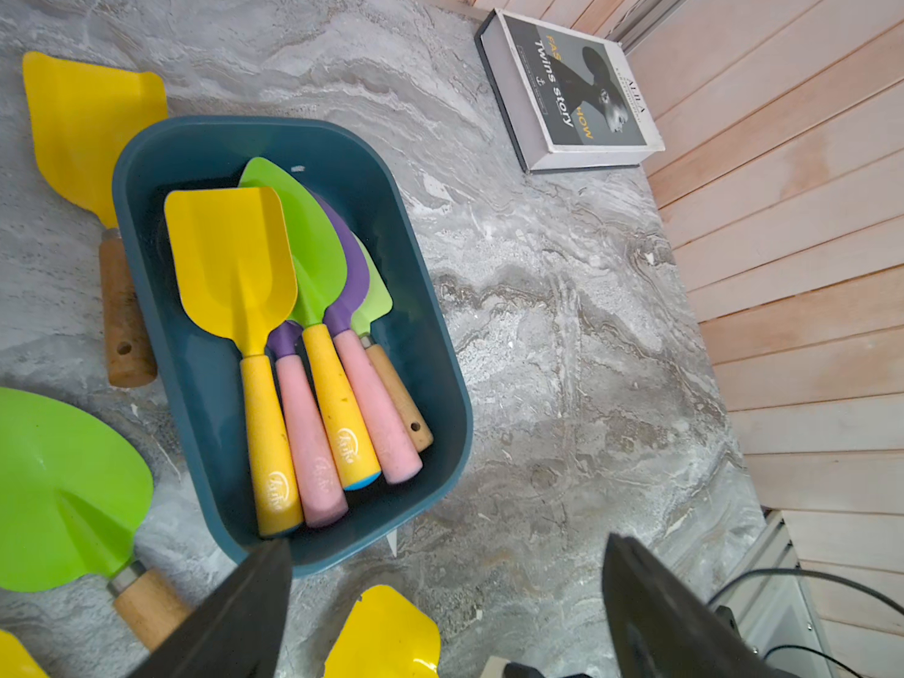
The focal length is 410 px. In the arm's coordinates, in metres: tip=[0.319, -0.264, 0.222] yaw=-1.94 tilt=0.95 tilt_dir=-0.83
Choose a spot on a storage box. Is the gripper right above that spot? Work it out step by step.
Storage box: pixel (265, 136)
Where the gripper would land: (282, 510)
Offset right in the image ≈ -0.043 m
Offset up in the image ≈ 0.213 m
Image right, in the arm's axes = (cos(yaw), sin(yaw)) = (cos(-1.94), sin(-1.94)) = (-0.361, -0.933)
Image up, in the arm's axes = (-sin(yaw), cos(yaw)) = (0.933, -0.361)
Move = offset right × image right + offset up × image up = -0.043 × (-0.361, -0.933) + 0.213 × (0.933, -0.361) = (0.214, -0.037) m
Target = tip + move = (0.319, -0.264) + (0.214, -0.037) = (0.533, -0.301) m
Distance to move = √(0.214² + (-0.037)²) = 0.217 m
Lined up (within 0.02 m)? 0.217 ≥ 0.02, so no
